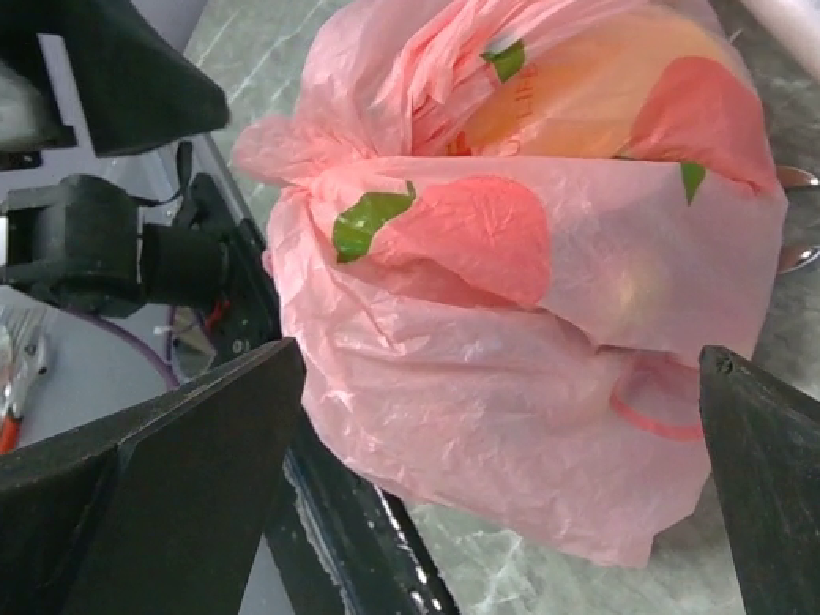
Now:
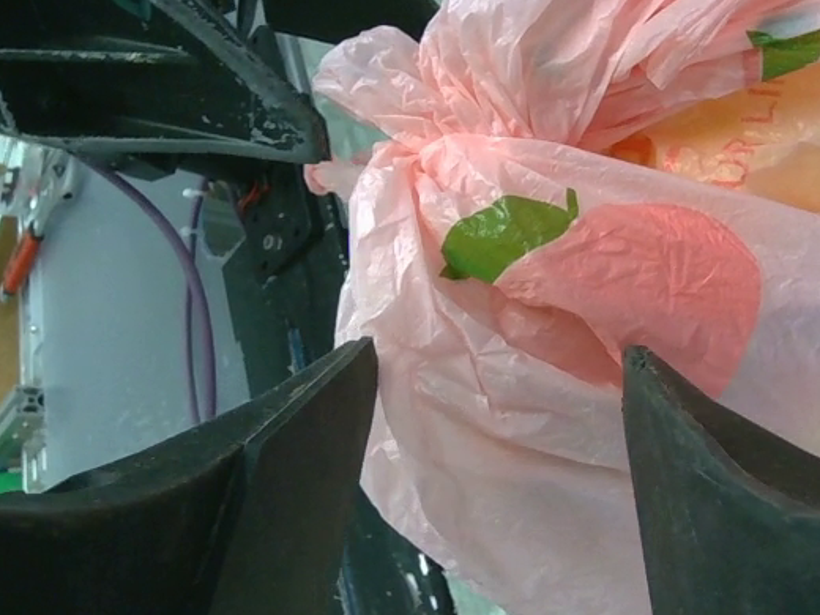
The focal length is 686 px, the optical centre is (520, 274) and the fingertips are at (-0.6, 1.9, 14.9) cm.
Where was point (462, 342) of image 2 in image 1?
[357, 300]
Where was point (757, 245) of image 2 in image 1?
[535, 186]
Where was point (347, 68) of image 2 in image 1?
[251, 145]
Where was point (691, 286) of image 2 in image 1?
[501, 223]
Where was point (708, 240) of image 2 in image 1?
[503, 191]
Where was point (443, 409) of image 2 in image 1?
[358, 353]
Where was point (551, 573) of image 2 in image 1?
[457, 444]
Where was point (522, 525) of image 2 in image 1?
[428, 415]
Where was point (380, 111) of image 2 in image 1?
[279, 166]
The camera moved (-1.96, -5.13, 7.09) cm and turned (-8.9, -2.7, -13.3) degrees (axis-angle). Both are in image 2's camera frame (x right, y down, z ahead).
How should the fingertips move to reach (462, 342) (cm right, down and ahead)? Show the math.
In image 1: (357, 300)
Lens distortion: small
Without the rotation = (357, 300) rotated by (8.9, 2.7, 13.3) degrees = (400, 160)
Disparity in y = 160 - 342 = -182 px
Pixels from centre = 160 - 274 = -114 px
Depth = (focal length × move down - pixels from centre × move ahead) / disparity = (686 × (-5.13) - (-114) × 7.09) / (-182) = (-3519.18 - (-808.26)) / (-182) = -2710.92 / (-182) = 14.9 cm
Right of the camera = (x - centre x) × depth / focal length = (462 - 520) × 14.9 / 686 = -1.3 cm
Down from the camera = (y - centre y) × depth / focal length = (342 - 274) × 14.9 / 686 = 1.5 cm
Offset = (right, down, depth) - fingertips = (-1.3, 1.5, 14.9) - (-0.6, 1.9, 14.9) = (-0.7, -0.4, 0.0) cm
Would the fingertips close on that exact spot? yes
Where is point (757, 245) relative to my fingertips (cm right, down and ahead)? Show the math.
In image 1: (535, 186)
Lens distortion: small
Without the rotation = (535, 186) rotated by (8.9, 2.7, 13.3) degrees = (601, 85)
Disparity in y = 85 - 245 = -160 px
Pixels from centre = 85 - 274 = -189 px
Depth = (focal length × move down - pixels from centre × move ahead) / disparity = (686 × (-5.13) - (-189) × 7.09) / (-160) = (-3519.18 - (-1340.01)) / (-160) = -2179.17 / (-160) = 13.6 cm
Right of the camera = (x - centre x) × depth / focal length = (757 - 520) × 13.6 / 686 = 4.7 cm
Down from the camera = (y - centre y) × depth / focal length = (245 - 274) × 13.6 / 686 = -0.6 cm
Offset = (right, down, depth) - fingertips = (4.7, -0.6, 13.6) - (-0.6, 1.9, 14.9) = (5.3, -2.5, -1.3) cm
Would the fingertips close on that exact spot? no
